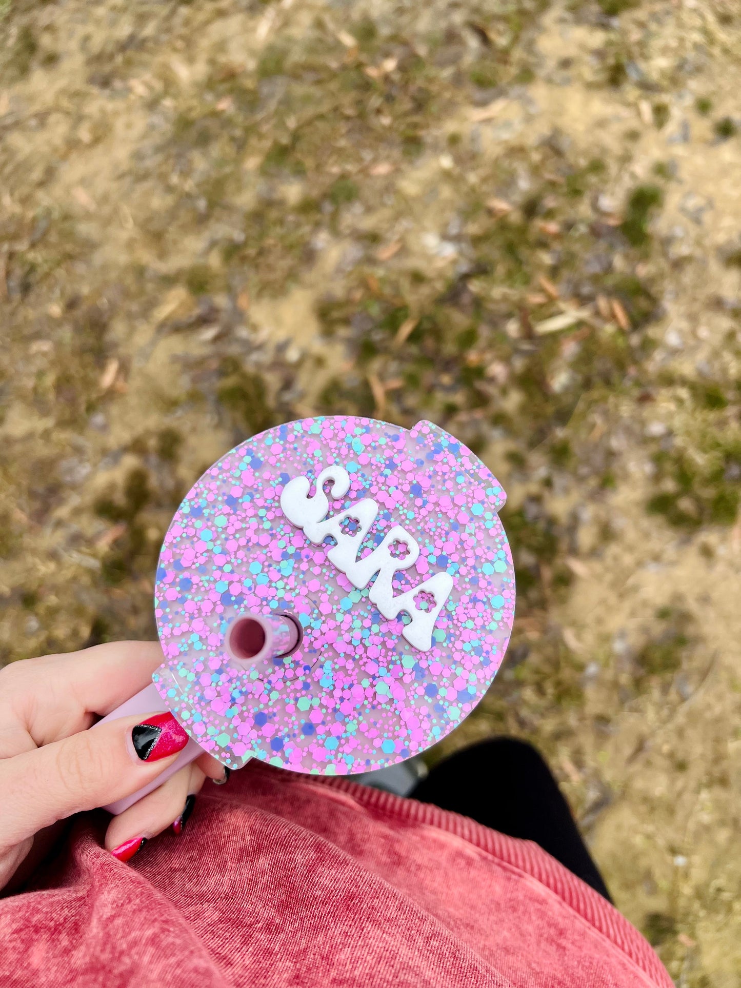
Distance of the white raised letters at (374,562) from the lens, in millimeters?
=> 196 mm
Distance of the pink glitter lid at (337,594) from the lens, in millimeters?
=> 197 mm
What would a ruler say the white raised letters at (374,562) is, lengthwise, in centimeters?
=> 5.3 cm
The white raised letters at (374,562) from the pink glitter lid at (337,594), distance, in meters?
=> 0.013 m
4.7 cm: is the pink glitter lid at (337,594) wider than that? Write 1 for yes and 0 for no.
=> 1
